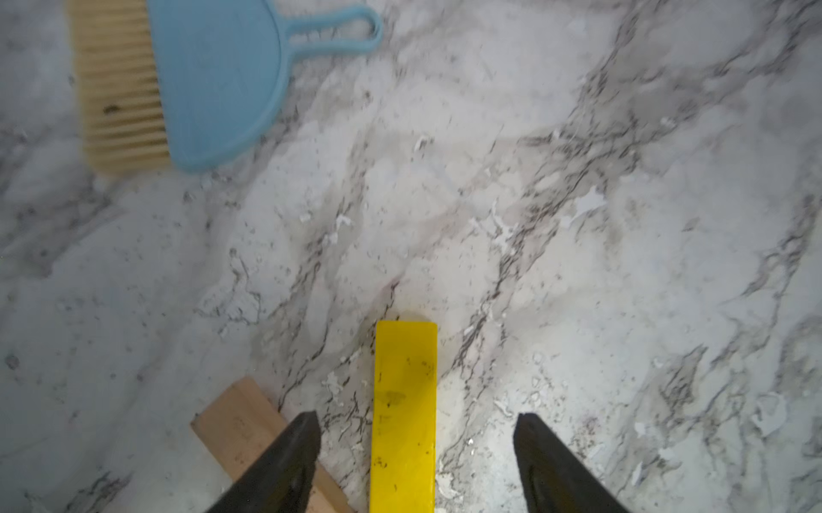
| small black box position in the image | not in this picture |
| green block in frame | false |
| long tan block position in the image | (236,426) |
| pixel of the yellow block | (403,414) |
